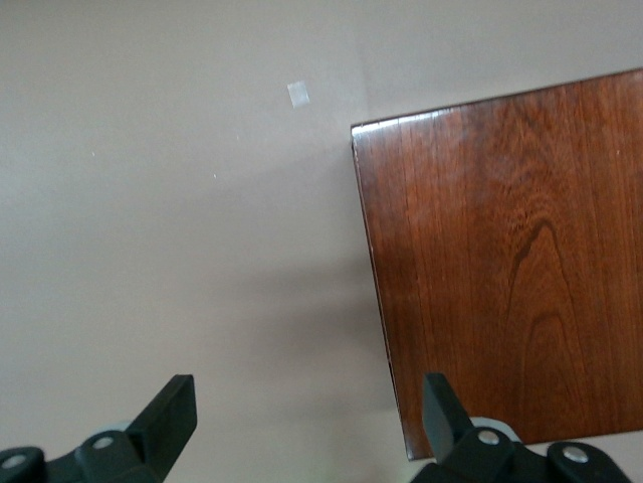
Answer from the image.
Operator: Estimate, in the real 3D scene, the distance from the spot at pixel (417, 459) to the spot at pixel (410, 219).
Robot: Approximately 249 millimeters.
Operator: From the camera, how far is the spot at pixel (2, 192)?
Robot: Approximately 582 millimeters.
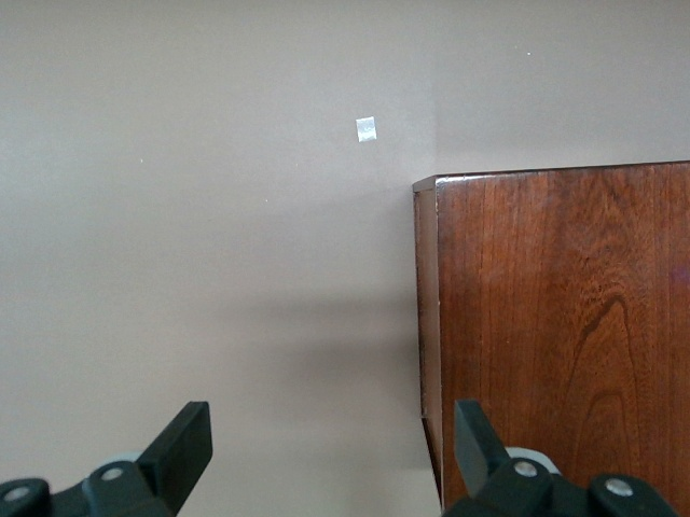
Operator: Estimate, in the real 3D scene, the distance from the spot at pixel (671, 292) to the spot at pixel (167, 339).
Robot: Approximately 607 millimeters.
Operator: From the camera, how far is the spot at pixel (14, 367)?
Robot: Approximately 628 millimeters.
